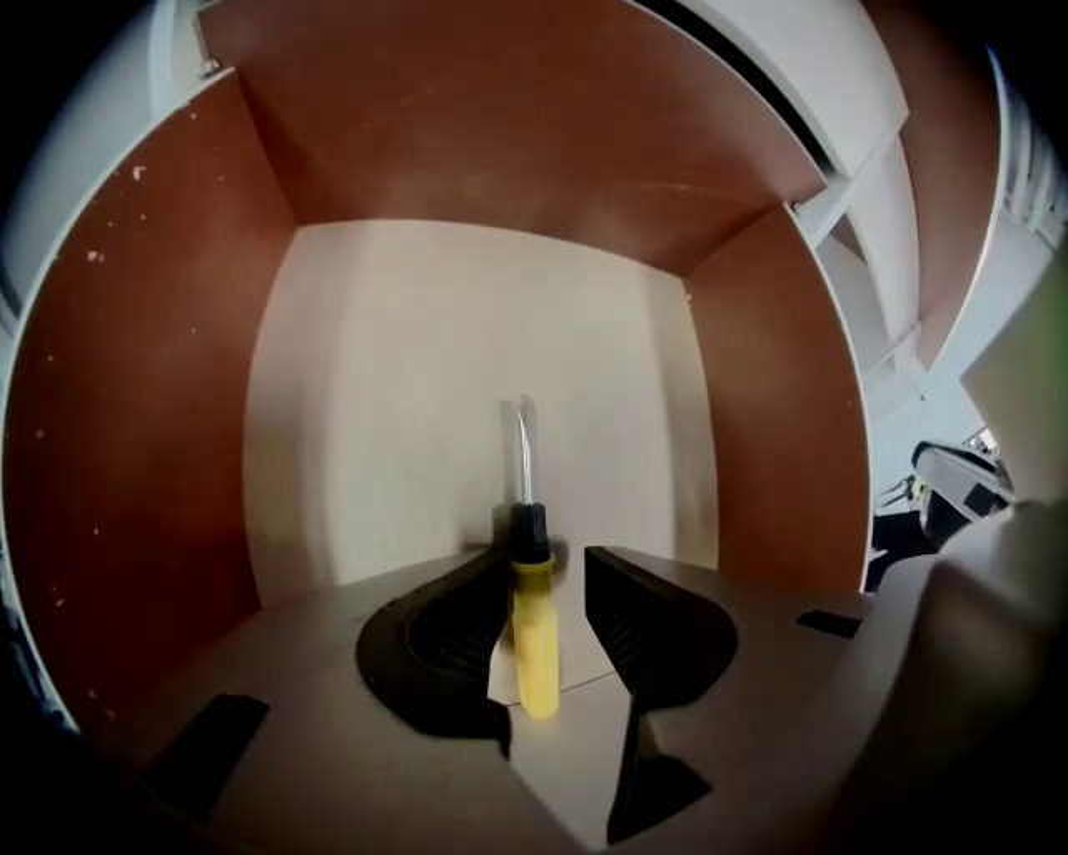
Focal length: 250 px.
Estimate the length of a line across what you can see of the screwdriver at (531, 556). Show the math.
Actual span ~ 1.8 cm
Endpoints: (509, 558), (551, 556)
Apparent span = sqrt((551 - 509)**2 + (558 - 556)**2) = 42 px
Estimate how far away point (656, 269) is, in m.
0.162
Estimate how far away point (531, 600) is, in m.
0.098
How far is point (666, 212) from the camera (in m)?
0.115
